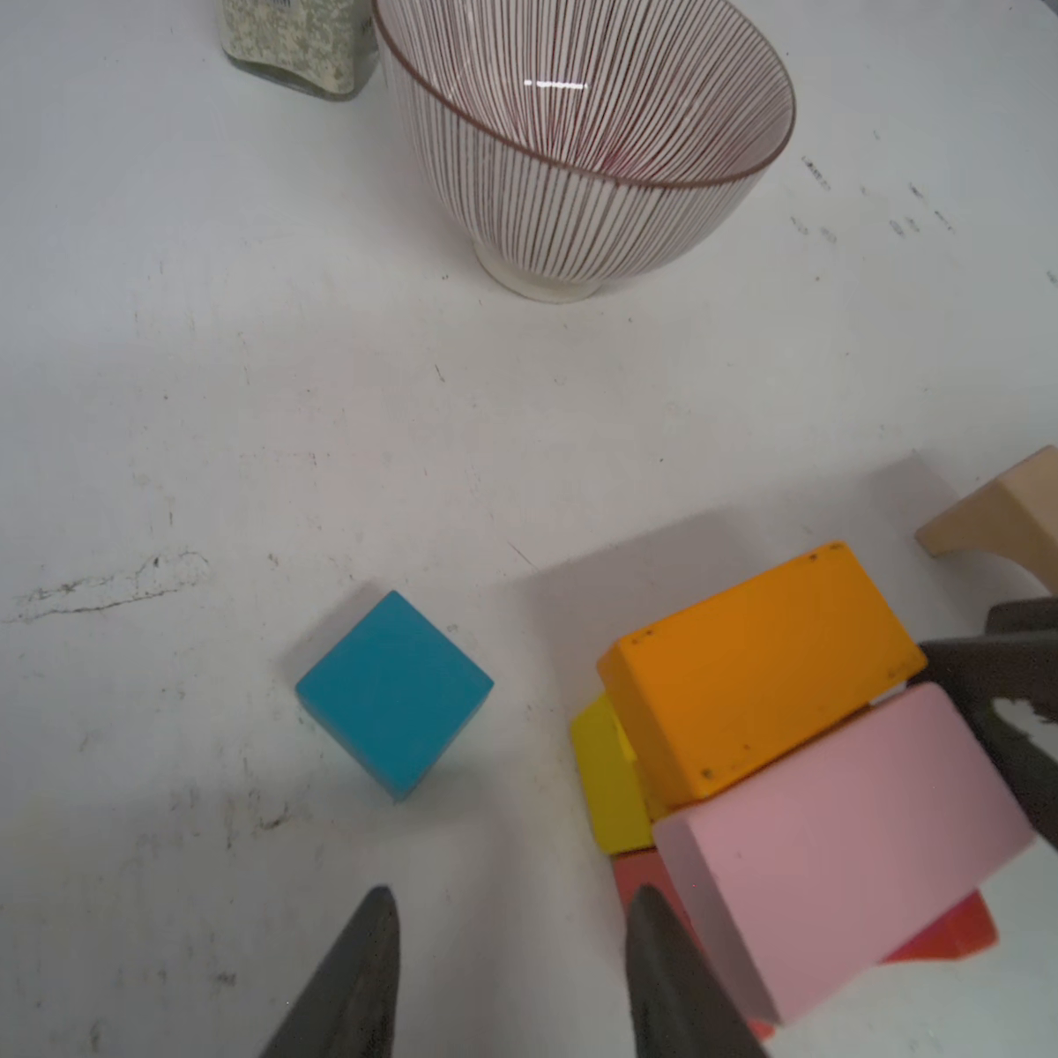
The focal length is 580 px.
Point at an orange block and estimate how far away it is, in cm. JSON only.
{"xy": [761, 669], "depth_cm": 11.0}
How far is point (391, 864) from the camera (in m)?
0.122
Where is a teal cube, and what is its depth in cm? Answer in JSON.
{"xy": [396, 690], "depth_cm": 12.3}
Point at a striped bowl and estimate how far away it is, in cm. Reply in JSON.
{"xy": [589, 202], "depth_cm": 14.3}
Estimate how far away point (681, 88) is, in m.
0.194
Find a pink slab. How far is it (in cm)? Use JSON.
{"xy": [845, 841], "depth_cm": 9.8}
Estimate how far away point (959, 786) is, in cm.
10.5
